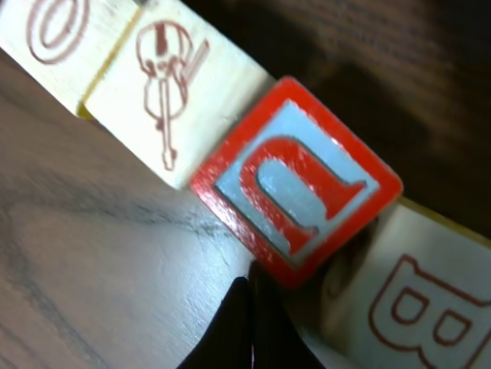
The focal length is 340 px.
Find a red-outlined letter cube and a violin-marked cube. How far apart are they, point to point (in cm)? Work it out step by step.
Red-outlined letter cube: at (295, 183), depth: about 6.2 cm
Violin-marked cube: at (171, 91), depth: about 6.7 cm
Gap in the image plane: about 3.0 cm
Depth gap = 6.7 - 6.2 = 0.5 cm
Distance = sqrt(gap in the image plane^2 + depth gap^2) = sqrt(3.0^2 + 0.5^2) = 3.0 cm
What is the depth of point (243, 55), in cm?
6.3
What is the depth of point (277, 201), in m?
0.064
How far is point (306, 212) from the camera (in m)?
0.063
